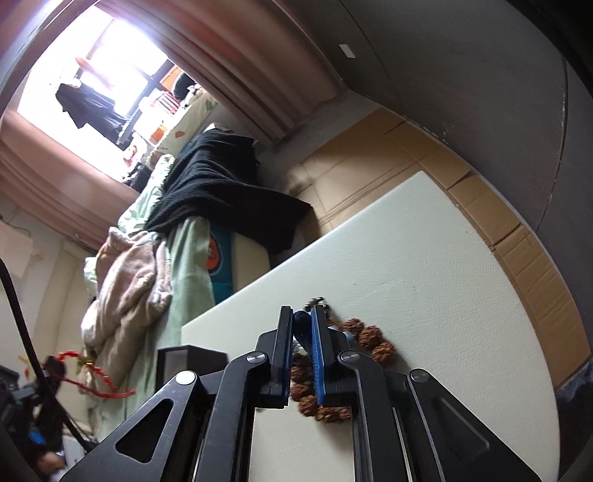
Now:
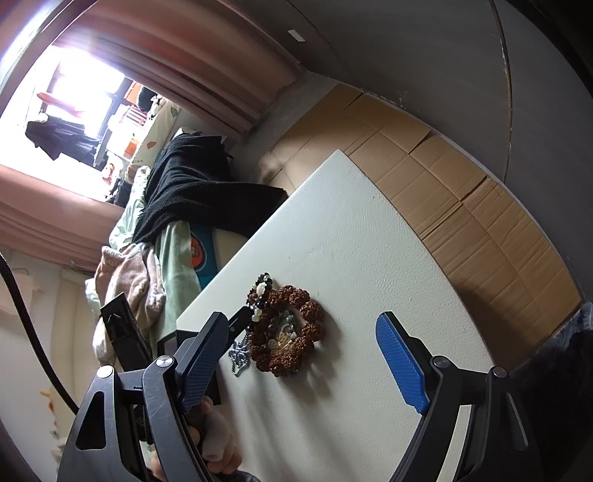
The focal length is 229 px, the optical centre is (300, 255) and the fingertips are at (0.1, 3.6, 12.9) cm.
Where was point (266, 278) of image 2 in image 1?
[322, 304]
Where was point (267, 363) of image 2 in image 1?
[315, 409]
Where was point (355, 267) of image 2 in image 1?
[439, 307]
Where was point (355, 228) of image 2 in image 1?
[441, 261]
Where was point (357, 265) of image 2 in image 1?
[441, 305]
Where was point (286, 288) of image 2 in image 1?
[354, 322]
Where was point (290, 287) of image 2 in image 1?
[358, 322]
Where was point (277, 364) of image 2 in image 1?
[331, 412]
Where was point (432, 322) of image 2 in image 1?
[513, 373]
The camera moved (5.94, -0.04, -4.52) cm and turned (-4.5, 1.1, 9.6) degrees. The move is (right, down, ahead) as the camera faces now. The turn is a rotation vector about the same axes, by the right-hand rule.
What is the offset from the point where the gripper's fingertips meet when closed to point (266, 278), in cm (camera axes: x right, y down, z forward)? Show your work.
Same point in image 1: (322, 304)
Lens distortion: small
With the camera's turn undone = (322, 304) rotated by (4.5, -1.1, -9.6) degrees = (324, 282)
Shift in x = 324 - 266 = 58 px
Pixels from centre = 324 - 300 = 24 px
Depth = (focal length * move right - pixels from centre * move ahead) / shift = (229 * 5.94 - 24 * (-4.52)) / 58 = (1360.26 - (-108.48)) / 58 = 1468.74 / 58 = 25.3 cm
Right of the camera = (x - centre x) * depth / focal length = (266 - 300) * 25.3 / 229 = -3.8 cm
Down from the camera = (y - centre y) * depth / focal length = (278 - 255) * 25.3 / 229 = 2.5 cm
From the fingertips = (right, down, depth) - fingertips = (-3.8, 2.5, 25.3) - (0.1, 3.6, 12.9) = (-3.9, -1.1, 12.4) cm
Between the fingers? no
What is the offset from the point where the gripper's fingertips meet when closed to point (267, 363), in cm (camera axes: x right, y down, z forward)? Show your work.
Same point in image 1: (315, 409)
Lens distortion: too large to triangulate
Estimated depth ~ 20.9 cm
Right of the camera ~ -3.3 cm
Down from the camera ~ 10.8 cm
From the fingertips = (right, down, depth) - fingertips = (-3.3, 10.8, 20.9) - (0.1, 3.6, 12.9) = (-3.4, 7.2, 8.0) cm
Between the fingers? no
